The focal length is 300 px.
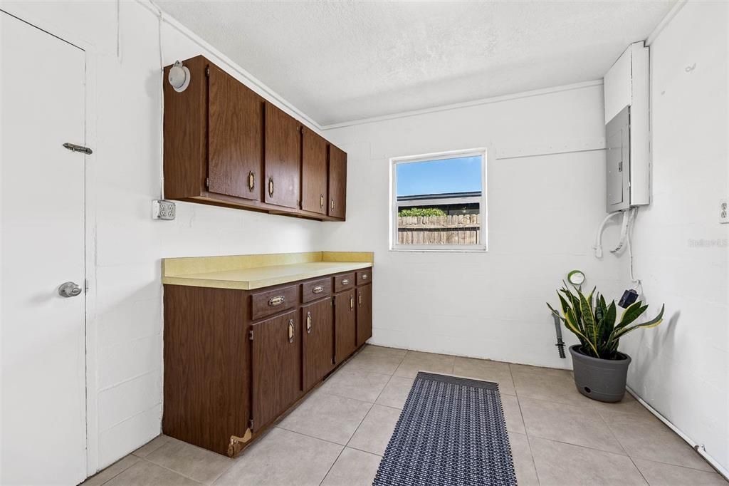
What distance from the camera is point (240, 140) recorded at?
2.01 m

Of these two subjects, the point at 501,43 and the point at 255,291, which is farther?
the point at 501,43

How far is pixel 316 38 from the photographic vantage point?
2.14 meters

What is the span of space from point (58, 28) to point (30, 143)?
1.91ft

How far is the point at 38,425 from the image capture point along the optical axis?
1.34 metres

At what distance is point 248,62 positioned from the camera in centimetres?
242

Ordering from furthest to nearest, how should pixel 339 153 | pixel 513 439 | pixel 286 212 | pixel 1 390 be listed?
pixel 339 153 > pixel 286 212 > pixel 513 439 > pixel 1 390

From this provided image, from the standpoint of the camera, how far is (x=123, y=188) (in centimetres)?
168

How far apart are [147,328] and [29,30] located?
4.98ft

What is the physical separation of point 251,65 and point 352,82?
86 cm

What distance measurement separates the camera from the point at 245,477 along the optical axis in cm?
150

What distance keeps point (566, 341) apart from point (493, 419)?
1.28 meters

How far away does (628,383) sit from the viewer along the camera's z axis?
2424mm

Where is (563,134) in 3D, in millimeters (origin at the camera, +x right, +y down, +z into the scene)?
(1843, -1005, 2797)

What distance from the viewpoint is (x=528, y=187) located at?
2.91m

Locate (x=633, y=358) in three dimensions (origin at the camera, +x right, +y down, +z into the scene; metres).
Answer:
(2.10, 0.90, 2.36)

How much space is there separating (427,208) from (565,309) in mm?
1611

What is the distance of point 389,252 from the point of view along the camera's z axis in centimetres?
341

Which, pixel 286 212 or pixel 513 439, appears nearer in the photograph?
pixel 513 439

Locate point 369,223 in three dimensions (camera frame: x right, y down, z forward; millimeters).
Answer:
(62, -228, 3516)

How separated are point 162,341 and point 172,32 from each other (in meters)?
1.97

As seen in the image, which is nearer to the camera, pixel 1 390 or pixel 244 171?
pixel 1 390

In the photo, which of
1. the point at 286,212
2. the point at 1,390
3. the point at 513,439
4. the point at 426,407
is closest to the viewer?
the point at 1,390
